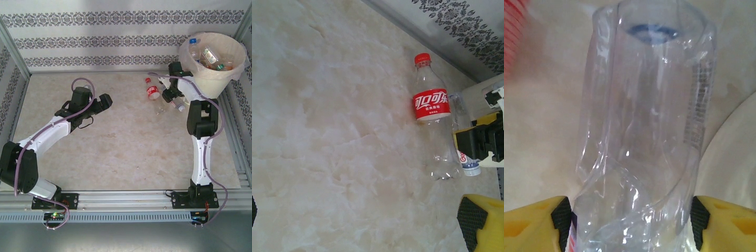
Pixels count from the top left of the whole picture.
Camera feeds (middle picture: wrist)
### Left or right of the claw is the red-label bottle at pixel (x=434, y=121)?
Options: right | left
right

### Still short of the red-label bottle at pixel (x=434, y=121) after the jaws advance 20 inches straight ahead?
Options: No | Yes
No

